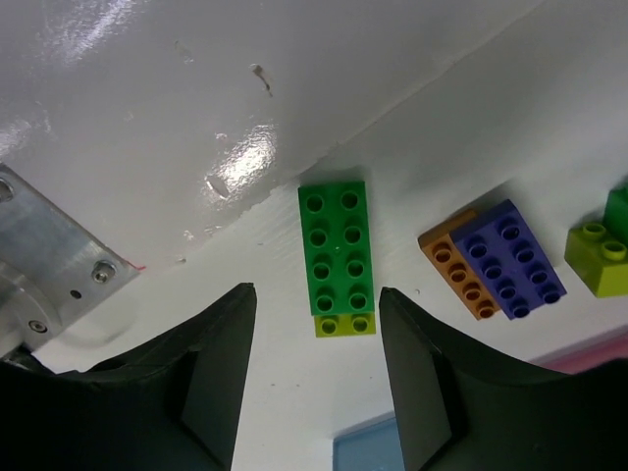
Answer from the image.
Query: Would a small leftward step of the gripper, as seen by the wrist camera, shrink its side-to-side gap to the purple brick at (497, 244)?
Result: no
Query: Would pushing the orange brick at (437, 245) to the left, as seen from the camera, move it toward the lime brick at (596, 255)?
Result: no
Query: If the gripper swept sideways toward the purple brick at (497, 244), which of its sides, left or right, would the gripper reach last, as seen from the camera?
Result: right
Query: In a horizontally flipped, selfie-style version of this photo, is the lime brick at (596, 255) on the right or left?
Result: left
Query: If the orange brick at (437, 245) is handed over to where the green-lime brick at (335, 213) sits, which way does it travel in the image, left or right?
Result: left
